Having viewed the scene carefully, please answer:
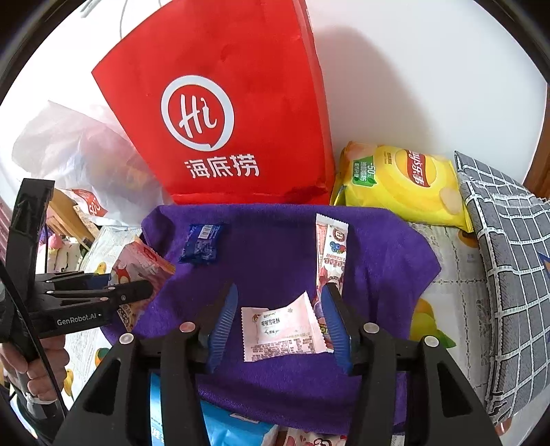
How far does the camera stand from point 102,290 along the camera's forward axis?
124mm

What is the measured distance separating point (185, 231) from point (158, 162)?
0.353ft

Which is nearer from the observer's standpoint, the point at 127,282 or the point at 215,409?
the point at 215,409

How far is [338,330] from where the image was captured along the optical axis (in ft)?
0.259

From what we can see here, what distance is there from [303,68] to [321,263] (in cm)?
16.0

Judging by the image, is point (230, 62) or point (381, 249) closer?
point (230, 62)

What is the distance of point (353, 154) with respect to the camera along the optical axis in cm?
24.1

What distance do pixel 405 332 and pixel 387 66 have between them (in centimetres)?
29.6

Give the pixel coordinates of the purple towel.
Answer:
(275, 254)

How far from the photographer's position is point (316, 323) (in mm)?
158

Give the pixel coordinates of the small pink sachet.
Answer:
(283,330)

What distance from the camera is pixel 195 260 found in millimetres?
245

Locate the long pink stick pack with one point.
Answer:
[331,254]

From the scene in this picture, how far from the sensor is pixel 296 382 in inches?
5.96

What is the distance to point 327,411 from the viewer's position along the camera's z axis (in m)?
0.126

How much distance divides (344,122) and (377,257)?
0.635 ft

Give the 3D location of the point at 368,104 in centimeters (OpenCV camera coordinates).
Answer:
(12.0, -17.6, 23.0)

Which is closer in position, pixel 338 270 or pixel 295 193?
pixel 338 270

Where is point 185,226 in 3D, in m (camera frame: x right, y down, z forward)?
(-0.139, -0.010, 0.290)

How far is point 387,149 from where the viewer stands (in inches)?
9.18
